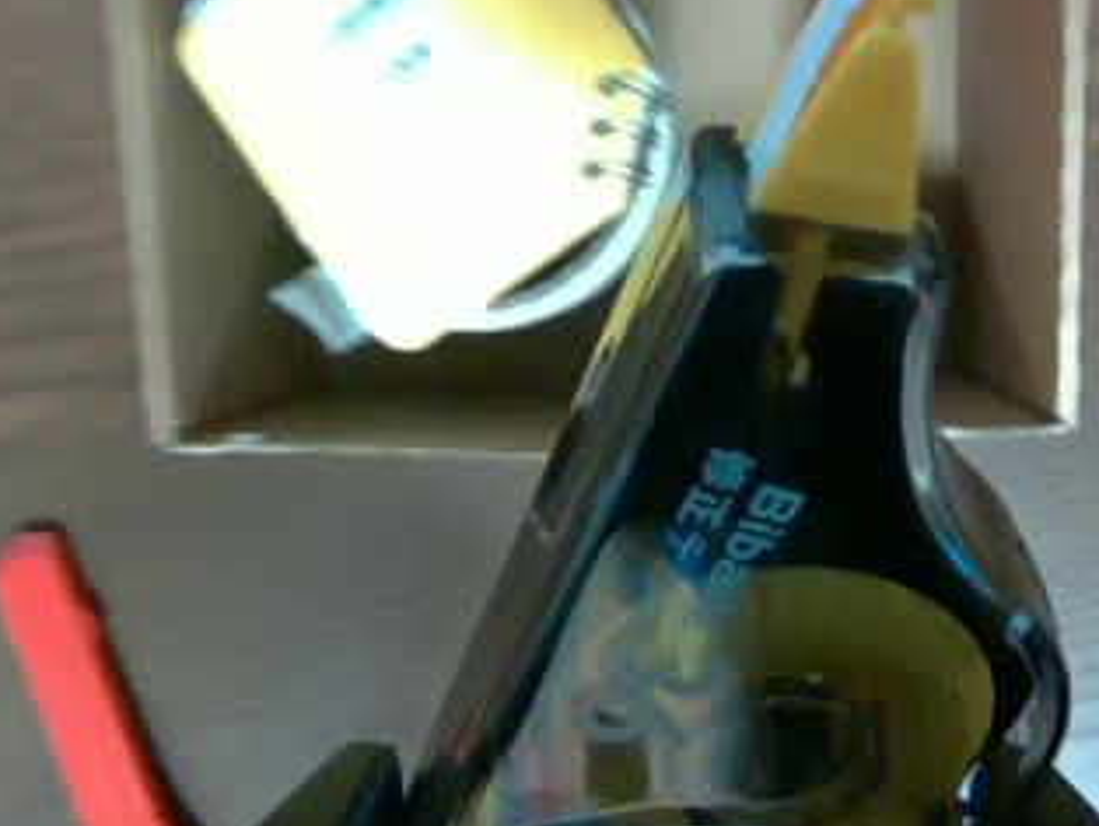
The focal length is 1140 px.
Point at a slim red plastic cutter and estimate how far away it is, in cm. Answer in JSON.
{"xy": [78, 701], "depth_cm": 34.2}
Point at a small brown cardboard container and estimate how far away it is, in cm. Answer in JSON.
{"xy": [1037, 166], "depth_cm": 23.7}
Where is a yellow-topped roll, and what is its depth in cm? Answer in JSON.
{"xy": [414, 57], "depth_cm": 21.9}
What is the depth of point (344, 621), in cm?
34.5
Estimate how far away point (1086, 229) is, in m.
0.317
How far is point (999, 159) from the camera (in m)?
0.271
